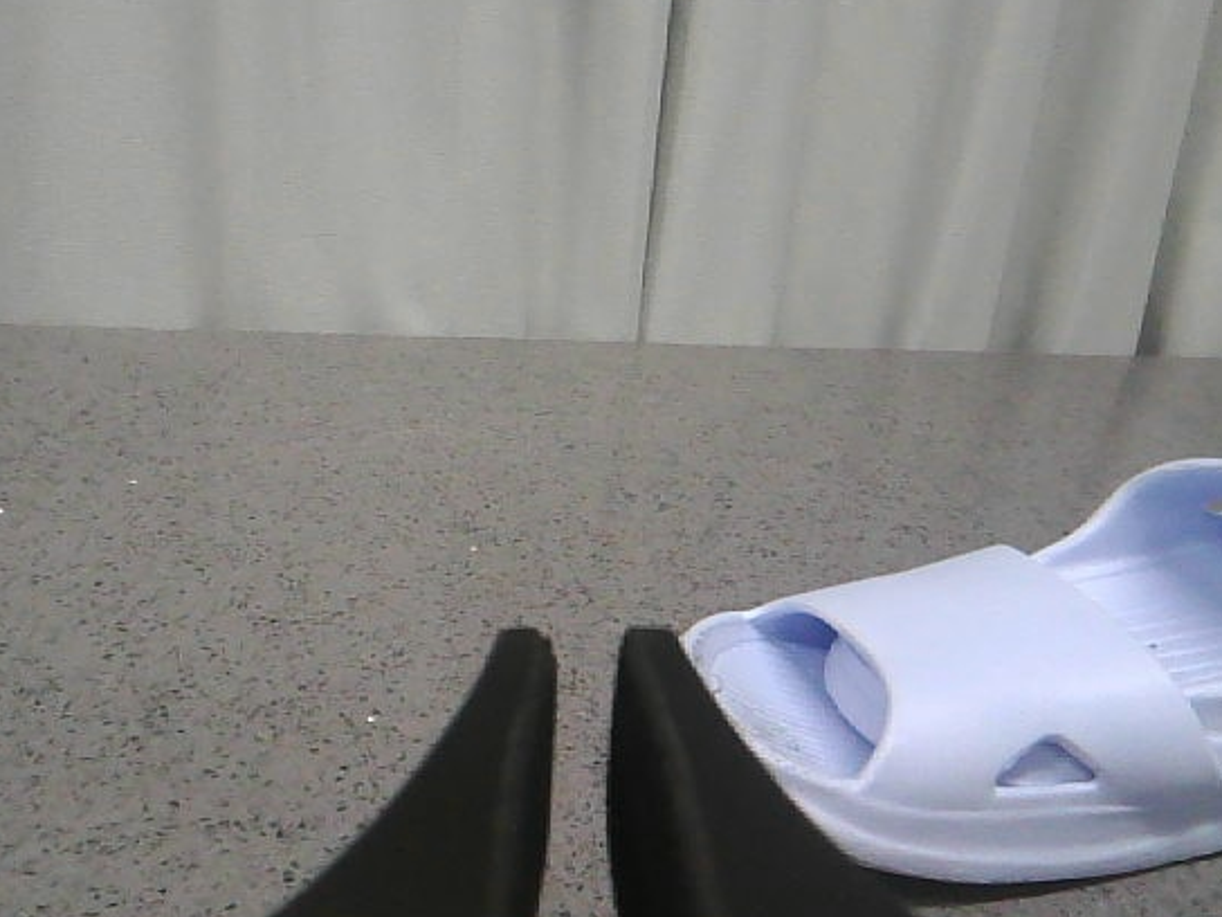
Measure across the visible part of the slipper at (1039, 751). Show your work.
Actual size ≈ 9.9 cm
Edges: (992, 546), (1069, 877)
Apparent size = √((1069 - 992)² + (877 - 546)²) = 340 px
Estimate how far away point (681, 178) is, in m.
0.655
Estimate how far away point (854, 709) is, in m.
0.315
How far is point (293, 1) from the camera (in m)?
0.578
